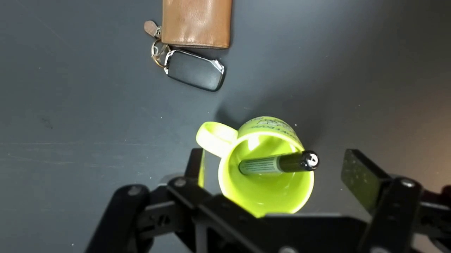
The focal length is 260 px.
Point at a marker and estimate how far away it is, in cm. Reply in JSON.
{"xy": [298, 162], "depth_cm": 20.9}
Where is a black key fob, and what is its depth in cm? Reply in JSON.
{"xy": [195, 70], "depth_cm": 31.1}
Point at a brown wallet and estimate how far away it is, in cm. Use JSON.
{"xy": [196, 18], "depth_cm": 28.5}
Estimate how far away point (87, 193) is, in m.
0.387
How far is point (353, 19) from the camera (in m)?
0.283
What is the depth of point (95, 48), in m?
0.335
